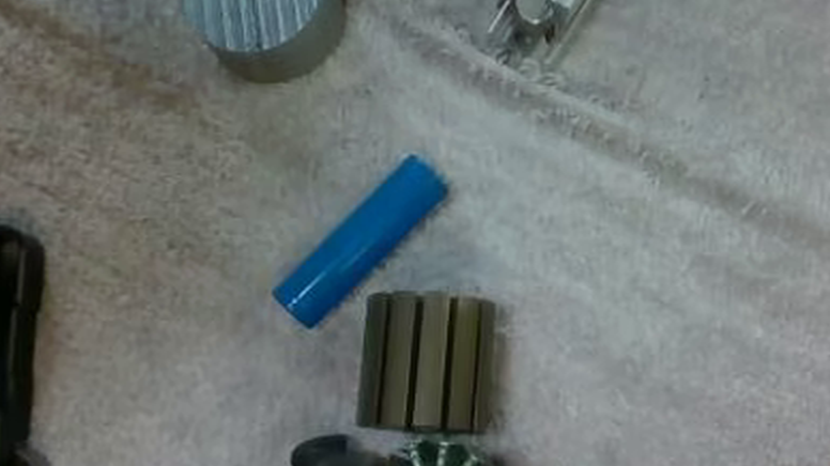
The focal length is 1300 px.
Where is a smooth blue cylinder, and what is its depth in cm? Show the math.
Position in the image: (411, 191)
Edges: (290, 313), (434, 170)
Size in pixels = √((434 - 290)² + (313 - 170)²) = 203 px
Real size ≈ 6.5 cm
Depth = focal length × real size / size in pixels = 1300 × 6.5 / 203 = 41.6 cm
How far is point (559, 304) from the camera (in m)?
0.423
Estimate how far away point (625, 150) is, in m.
0.434
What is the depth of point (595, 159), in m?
0.435
